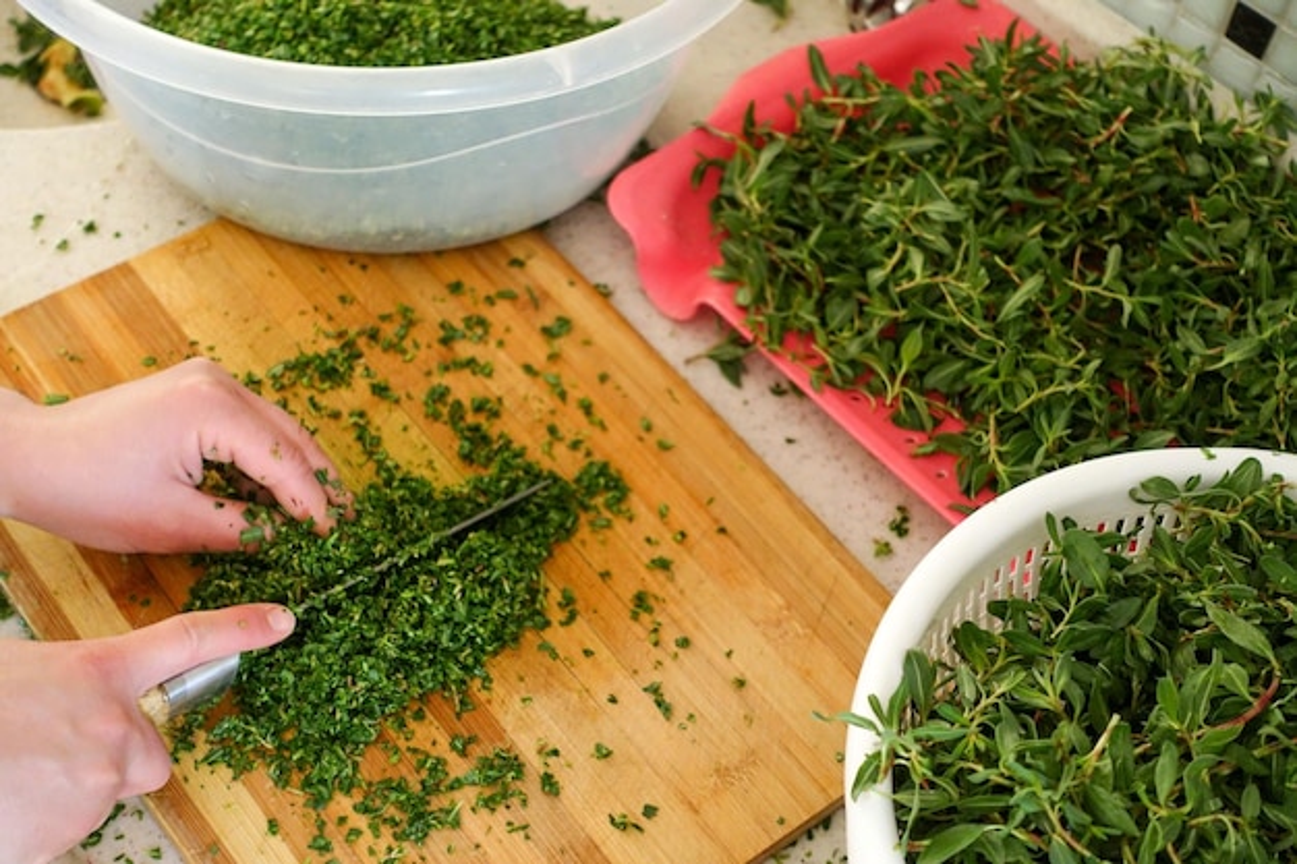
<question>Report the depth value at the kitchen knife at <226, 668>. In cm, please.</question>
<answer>97.0</answer>
